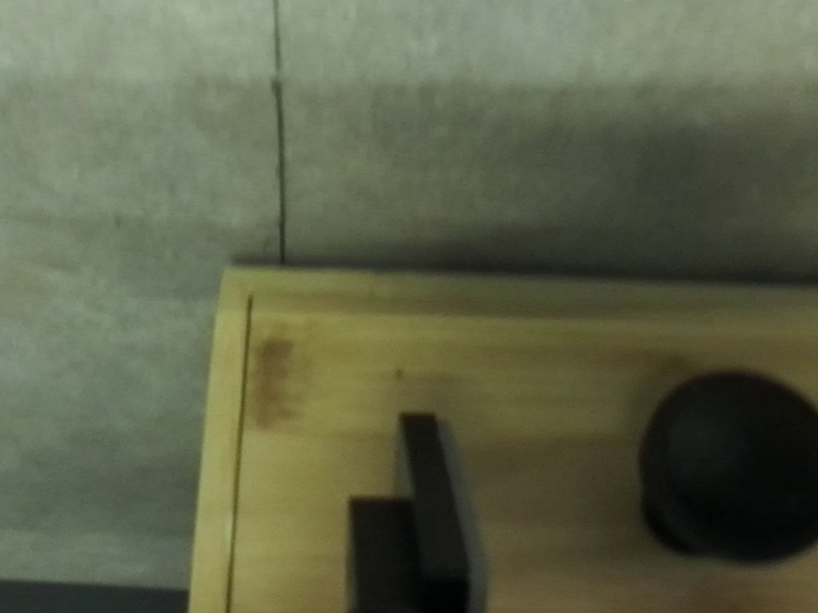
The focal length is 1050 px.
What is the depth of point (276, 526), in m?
0.176
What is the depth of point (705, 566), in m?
0.171
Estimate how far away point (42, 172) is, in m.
0.180
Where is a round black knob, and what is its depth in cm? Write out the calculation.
Position in the image: (740, 453)
Edge pixels: (743, 373), (743, 561)
Size in the image = 561 - 373 = 188 px
Actual size ≈ 2.9 cm
Distance = focal length · actual size / size in the image = 1050 · 2.9 / 188 = 16.2 cm
